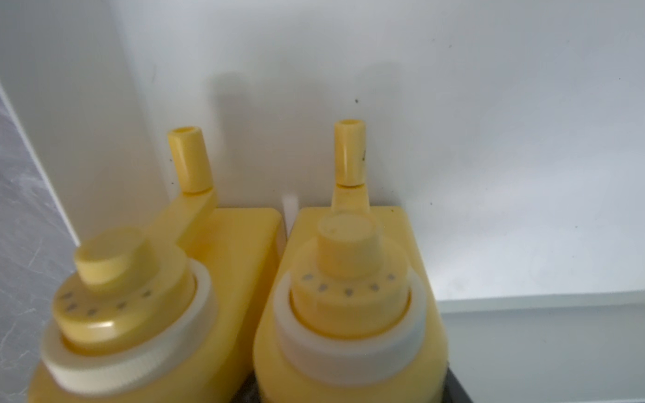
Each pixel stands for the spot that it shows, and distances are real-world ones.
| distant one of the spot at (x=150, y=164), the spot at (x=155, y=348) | the spot at (x=150, y=164) |
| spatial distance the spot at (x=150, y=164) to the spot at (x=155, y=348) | 3.1in |
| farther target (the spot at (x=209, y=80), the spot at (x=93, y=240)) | the spot at (x=209, y=80) |
